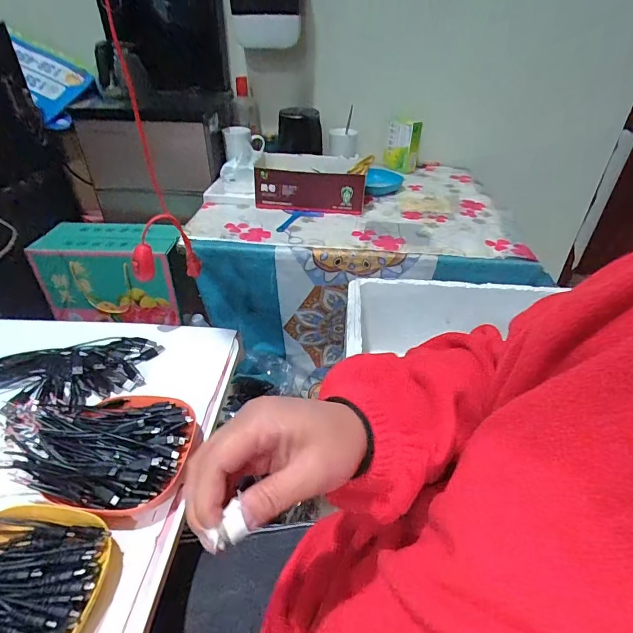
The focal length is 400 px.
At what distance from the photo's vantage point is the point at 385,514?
286 millimetres

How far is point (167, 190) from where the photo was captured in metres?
0.957

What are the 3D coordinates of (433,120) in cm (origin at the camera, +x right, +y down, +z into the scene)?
(30.3, -50.9, 104.3)

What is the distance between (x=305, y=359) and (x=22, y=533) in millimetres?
719

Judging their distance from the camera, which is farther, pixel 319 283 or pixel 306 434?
pixel 319 283

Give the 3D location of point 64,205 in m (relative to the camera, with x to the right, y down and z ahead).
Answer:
(-0.678, -0.299, 1.078)

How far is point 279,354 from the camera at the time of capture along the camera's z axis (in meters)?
1.006

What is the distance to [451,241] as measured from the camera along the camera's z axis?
822 millimetres

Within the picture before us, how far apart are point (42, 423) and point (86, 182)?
2.673 feet

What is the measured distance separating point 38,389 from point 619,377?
0.587 metres

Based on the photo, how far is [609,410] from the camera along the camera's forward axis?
0.200 meters

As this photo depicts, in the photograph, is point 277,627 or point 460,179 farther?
point 460,179

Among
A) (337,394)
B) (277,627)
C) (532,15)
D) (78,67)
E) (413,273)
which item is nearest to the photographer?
(337,394)

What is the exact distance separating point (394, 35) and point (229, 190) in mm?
471

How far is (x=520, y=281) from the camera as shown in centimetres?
79.4

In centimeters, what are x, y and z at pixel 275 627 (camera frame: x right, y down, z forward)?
(-3.7, 28.4, 36.7)

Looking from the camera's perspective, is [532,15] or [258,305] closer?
[532,15]

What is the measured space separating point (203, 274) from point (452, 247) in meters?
0.515

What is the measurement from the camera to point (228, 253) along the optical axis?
0.800 m

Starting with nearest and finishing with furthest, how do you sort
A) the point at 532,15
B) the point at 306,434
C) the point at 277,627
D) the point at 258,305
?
the point at 306,434
the point at 277,627
the point at 532,15
the point at 258,305

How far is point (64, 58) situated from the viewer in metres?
1.009

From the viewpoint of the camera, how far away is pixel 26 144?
0.965 m

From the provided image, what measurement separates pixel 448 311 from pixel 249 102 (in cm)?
78.9
